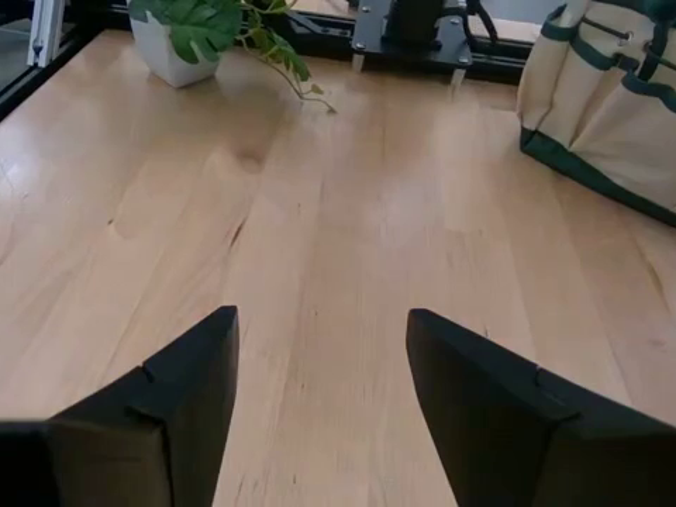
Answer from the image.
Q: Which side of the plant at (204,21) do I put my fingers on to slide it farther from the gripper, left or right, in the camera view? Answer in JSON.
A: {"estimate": "right"}
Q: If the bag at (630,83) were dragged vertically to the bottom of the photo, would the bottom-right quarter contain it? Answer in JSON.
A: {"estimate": "yes"}
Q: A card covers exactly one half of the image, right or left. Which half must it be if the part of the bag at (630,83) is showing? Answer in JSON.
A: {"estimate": "left"}
